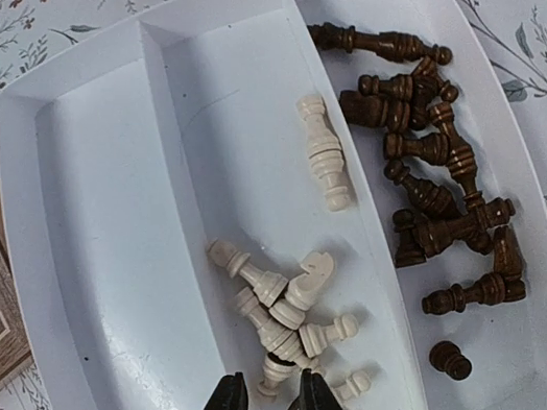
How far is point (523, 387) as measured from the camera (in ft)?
0.49

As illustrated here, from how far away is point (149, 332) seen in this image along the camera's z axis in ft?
0.57

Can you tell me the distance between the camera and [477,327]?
159 mm

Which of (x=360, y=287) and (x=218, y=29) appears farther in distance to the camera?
(x=218, y=29)

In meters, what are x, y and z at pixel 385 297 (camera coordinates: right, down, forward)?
(0.055, 0.045, 0.165)

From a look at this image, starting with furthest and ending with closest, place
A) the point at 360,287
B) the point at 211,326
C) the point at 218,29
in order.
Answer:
the point at 218,29 > the point at 360,287 > the point at 211,326

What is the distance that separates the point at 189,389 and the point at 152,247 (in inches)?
3.13

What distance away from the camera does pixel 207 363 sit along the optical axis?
6.71 inches

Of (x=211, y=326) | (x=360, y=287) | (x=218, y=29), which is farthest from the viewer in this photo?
(x=218, y=29)

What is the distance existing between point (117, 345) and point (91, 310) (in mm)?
26

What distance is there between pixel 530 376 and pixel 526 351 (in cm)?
1.7

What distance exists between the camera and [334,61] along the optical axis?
0.595 ft

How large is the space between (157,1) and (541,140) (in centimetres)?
25.7

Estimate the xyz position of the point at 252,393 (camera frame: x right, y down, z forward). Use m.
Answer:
(-0.010, 0.095, 0.162)

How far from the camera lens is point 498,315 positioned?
0.519 feet

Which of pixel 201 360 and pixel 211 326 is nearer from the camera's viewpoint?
pixel 211 326

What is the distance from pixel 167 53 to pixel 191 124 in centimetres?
5.1

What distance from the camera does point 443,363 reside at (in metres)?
0.15

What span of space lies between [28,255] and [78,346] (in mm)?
62

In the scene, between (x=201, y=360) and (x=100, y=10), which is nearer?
(x=201, y=360)

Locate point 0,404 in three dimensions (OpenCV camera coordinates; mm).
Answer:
(-203, 149, 181)

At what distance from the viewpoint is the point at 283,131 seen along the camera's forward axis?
0.592 ft

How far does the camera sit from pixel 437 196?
0.15 meters
